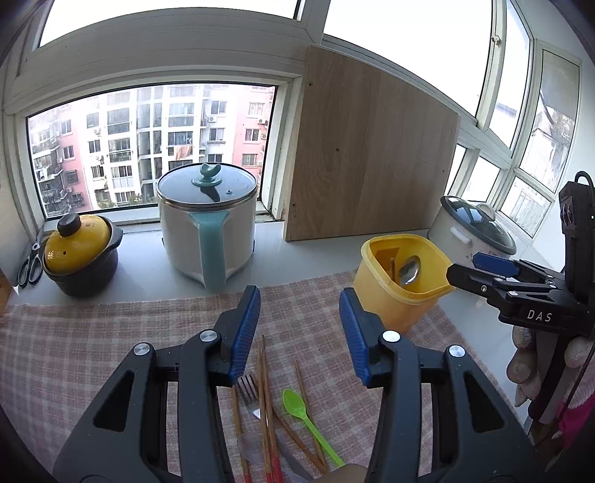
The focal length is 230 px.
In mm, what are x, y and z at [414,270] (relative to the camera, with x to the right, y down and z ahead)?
(189, 59, 338)

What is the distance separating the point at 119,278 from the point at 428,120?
2.595ft

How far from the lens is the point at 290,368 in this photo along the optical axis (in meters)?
0.267

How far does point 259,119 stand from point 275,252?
294 millimetres

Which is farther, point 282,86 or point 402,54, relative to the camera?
point 402,54

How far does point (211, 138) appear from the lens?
442 mm

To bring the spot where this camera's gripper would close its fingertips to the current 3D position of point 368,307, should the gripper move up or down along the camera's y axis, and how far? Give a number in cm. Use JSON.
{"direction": "down", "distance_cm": 6.2}

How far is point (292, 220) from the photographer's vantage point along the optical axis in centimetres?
47.7

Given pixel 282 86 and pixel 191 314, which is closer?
pixel 191 314

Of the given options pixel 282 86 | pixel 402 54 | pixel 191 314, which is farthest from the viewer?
pixel 402 54

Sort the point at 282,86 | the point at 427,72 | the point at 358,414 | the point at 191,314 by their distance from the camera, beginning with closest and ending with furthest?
1. the point at 358,414
2. the point at 191,314
3. the point at 282,86
4. the point at 427,72

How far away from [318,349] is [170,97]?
1.735ft

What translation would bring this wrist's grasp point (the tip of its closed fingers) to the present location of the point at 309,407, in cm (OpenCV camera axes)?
(1.3, 17.9, 9.4)

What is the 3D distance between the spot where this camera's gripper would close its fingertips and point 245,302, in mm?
38

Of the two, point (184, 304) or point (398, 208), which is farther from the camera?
point (398, 208)

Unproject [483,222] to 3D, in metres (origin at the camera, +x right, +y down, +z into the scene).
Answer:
(0.491, -0.032, 0.459)

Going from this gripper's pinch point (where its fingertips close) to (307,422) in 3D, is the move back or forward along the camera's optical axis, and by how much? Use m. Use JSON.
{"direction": "forward", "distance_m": 0.070}

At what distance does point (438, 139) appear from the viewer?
53.2 cm

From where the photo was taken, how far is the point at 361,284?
29.4 cm

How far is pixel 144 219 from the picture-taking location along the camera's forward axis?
1.420ft

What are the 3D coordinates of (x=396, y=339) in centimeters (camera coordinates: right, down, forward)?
(3.7, 4.0, 7.5)

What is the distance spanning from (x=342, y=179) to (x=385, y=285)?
293 millimetres

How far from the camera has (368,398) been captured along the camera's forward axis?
24.0cm

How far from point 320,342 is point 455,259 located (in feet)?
1.303

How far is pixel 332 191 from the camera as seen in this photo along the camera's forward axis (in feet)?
1.577

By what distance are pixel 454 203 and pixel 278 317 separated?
0.554 m

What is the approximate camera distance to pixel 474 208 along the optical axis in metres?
0.495
